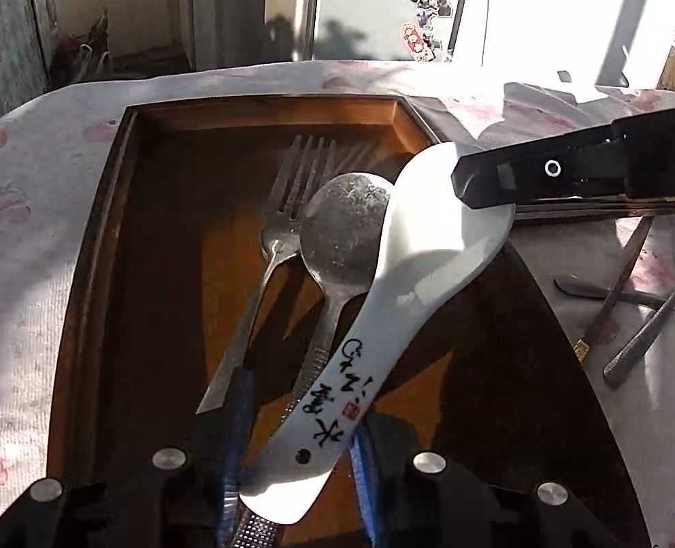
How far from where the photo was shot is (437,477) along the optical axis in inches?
2.94

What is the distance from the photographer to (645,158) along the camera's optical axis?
0.243 feet

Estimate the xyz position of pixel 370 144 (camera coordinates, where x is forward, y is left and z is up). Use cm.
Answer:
(24.4, -2.1, 7.8)

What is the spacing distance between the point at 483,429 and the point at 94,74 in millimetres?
1693

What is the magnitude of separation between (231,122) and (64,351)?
175 mm

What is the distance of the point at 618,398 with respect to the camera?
0.159 m

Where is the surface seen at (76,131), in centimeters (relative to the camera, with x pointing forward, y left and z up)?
(24.5, 18.4, 10.4)

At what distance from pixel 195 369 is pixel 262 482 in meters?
0.059

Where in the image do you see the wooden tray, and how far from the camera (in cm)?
[96, 301], 13.4 cm

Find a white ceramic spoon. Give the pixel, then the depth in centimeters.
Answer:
[409, 287], 12.6 centimeters

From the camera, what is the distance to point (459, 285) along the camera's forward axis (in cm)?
13.0

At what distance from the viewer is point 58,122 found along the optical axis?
9.86 inches

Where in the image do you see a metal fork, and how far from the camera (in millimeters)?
(280, 233), 178 millimeters

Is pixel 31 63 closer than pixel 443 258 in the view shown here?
No

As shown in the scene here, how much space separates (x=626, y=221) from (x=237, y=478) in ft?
1.013

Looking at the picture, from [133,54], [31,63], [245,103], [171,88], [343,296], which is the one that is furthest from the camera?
[133,54]

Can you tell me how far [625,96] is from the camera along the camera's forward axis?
1.320 ft

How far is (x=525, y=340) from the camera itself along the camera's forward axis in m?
0.157

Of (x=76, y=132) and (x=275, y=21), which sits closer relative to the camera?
(x=76, y=132)

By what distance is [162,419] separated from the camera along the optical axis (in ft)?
0.396

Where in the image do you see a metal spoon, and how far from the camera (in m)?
[341, 233], 0.164 m
